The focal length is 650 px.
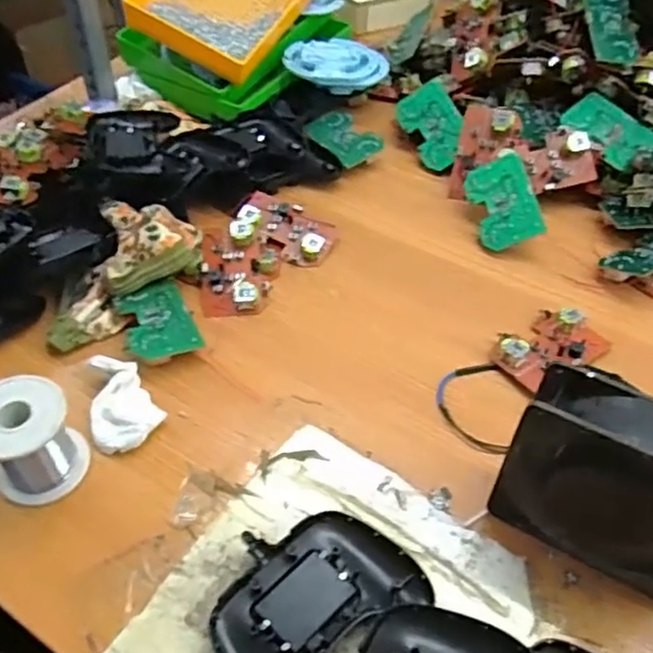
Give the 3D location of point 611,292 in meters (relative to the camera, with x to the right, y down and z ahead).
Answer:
(0.246, -0.028, 0.580)

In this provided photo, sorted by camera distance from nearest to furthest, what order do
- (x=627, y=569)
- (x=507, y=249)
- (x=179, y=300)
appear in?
(x=627, y=569) < (x=179, y=300) < (x=507, y=249)

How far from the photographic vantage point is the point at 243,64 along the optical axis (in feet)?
2.318

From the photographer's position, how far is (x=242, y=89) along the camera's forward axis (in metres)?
0.728

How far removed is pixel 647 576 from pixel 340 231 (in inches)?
14.78

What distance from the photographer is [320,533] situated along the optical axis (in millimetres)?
403

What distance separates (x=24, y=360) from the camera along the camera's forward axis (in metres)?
0.525

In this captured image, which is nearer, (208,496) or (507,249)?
(208,496)

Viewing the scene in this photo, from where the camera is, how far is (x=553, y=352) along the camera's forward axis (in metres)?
0.523

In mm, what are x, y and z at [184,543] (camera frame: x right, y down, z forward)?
(-92, 142, 413)

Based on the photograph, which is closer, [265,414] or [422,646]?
[422,646]

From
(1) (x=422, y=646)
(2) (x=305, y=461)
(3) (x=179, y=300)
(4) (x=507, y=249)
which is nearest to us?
(1) (x=422, y=646)

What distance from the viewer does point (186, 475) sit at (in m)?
0.445

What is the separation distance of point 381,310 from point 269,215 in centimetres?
14.6

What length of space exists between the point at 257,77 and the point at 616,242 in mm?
418

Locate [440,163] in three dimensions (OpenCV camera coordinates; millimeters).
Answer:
(118, -170, 703)

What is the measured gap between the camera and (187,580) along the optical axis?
1.290 ft

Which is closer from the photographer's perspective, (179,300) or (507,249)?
(179,300)

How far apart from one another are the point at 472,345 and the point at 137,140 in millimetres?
373

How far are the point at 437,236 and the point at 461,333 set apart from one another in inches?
4.78

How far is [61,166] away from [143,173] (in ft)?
0.386

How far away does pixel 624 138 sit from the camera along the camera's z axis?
0.648 m

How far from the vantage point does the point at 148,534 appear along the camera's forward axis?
1.361 feet
